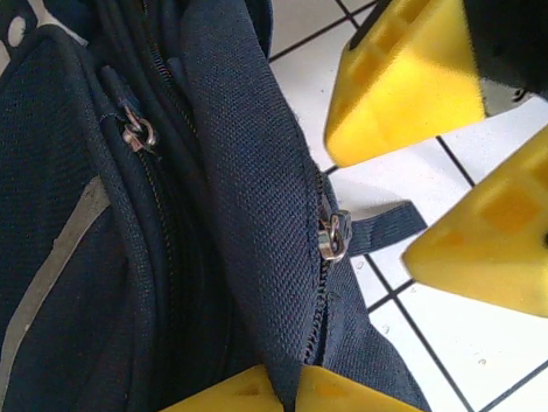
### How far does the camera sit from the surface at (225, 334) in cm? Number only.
10.4

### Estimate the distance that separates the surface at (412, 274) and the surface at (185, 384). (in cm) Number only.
6.4

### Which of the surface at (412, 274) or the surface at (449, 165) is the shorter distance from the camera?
surface at (412, 274)

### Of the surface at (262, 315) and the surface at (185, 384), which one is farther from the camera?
surface at (185, 384)

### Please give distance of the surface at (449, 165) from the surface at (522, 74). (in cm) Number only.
19.3

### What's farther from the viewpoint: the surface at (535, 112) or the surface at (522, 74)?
surface at (535, 112)

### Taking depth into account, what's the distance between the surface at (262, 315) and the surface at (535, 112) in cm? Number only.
36.6

